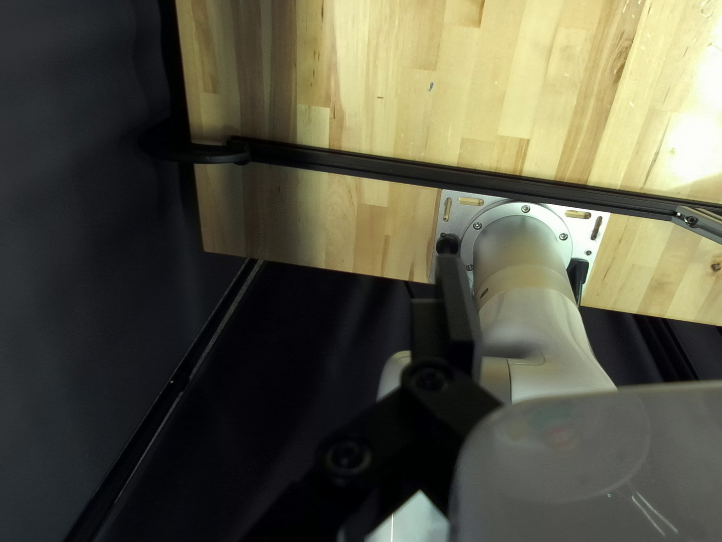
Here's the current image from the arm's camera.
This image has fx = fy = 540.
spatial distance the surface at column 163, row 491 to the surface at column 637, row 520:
74.0 cm
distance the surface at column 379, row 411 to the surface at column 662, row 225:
57.8 cm
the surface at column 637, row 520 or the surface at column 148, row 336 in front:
The surface at column 637, row 520
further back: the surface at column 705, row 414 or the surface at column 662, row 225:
The surface at column 662, row 225
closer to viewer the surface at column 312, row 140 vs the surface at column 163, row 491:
The surface at column 312, row 140
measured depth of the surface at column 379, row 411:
10.2 cm
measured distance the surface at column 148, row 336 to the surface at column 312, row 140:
34.9 cm
